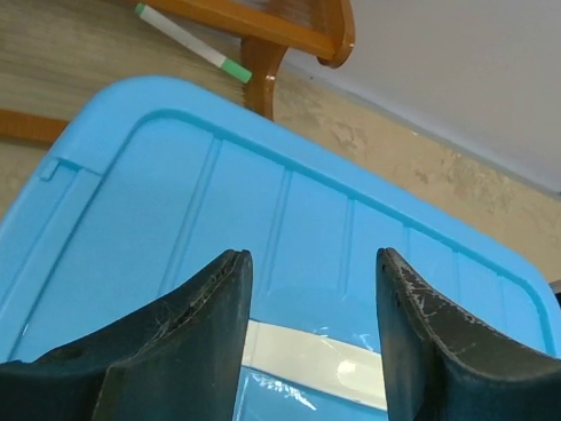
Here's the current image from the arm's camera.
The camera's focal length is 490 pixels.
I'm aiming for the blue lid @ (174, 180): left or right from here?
Left, no doubt.
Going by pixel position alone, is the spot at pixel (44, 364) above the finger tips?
No.
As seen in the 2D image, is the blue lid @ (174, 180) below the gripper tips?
No.
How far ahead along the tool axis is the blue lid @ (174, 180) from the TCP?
2.7 inches.
